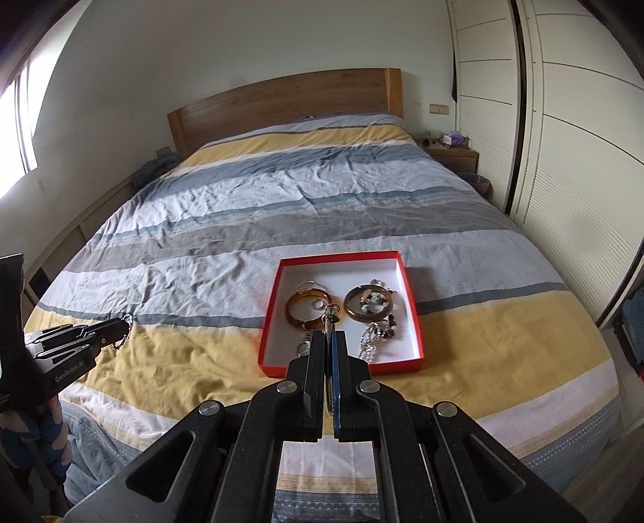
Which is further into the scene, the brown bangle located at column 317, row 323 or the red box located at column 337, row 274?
the red box
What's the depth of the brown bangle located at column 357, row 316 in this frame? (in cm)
35.2 cm
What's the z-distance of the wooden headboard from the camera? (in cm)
146.6 cm
